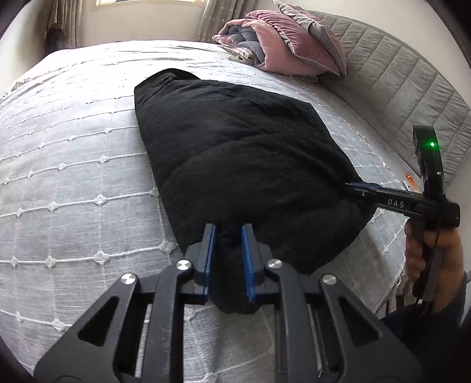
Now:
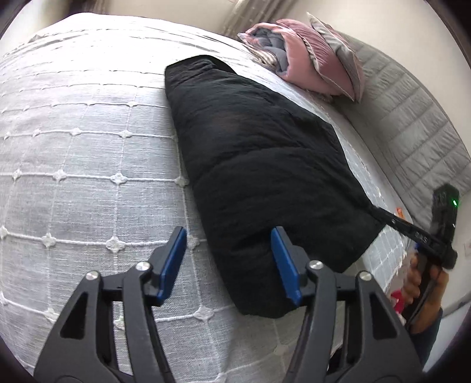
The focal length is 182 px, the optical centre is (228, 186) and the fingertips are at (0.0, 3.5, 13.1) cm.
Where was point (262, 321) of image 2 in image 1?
[250, 319]
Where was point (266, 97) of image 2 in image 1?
[226, 92]
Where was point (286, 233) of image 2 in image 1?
[253, 229]
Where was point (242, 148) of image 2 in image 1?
[196, 150]
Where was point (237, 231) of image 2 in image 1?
[192, 230]
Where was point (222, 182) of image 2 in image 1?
[178, 186]
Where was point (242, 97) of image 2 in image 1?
[198, 100]
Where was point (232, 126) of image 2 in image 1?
[187, 131]
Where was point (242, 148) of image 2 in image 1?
[195, 150]
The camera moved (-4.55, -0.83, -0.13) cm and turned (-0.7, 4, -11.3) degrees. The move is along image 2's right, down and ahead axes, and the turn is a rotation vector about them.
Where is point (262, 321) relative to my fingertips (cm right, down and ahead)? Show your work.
Same point in image 1: (250, 319)
Lens distortion: too large to triangulate
Estimated depth ~ 13.7 cm
Right of the camera ~ 3.3 cm
Down from the camera ~ 12.9 cm
Offset = (right, down, depth) - fingertips = (3.3, 12.9, 13.7) - (0.0, 3.5, 13.1) = (3.3, 9.4, 0.6) cm
Would the fingertips close on that exact spot? no
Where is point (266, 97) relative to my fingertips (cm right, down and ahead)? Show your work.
Same point in image 1: (226, 92)
Lens distortion: too large to triangulate
Estimated depth ~ 21.7 cm
Right of the camera ~ 5.1 cm
Down from the camera ~ -11.9 cm
Offset = (right, down, depth) - fingertips = (5.1, -11.9, 21.7) - (0.0, 3.5, 13.1) = (5.1, -15.4, 8.6) cm
Would the fingertips close on that exact spot? no
